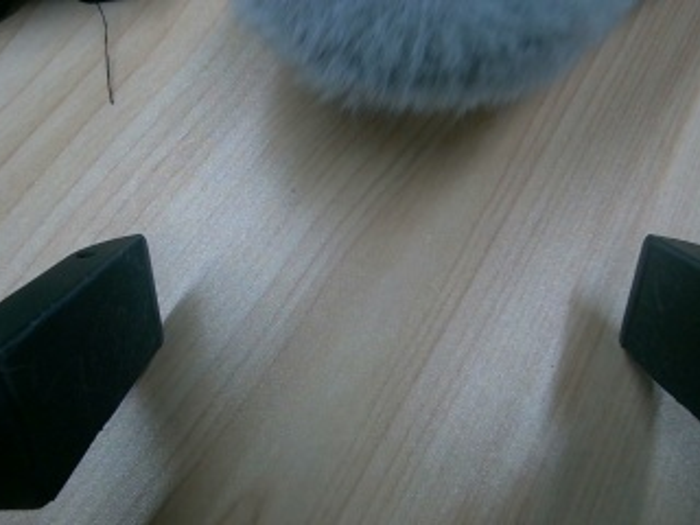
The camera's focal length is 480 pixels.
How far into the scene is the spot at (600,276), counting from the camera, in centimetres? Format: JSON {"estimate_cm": 9.9}
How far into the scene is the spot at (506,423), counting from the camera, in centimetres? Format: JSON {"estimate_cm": 8.8}
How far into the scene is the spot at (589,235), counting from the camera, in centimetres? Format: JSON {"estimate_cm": 10.3}
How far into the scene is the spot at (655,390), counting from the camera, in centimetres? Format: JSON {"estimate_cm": 9.0}
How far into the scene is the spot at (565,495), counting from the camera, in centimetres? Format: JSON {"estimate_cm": 8.3}
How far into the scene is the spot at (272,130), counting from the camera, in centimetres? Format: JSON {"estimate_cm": 11.4}
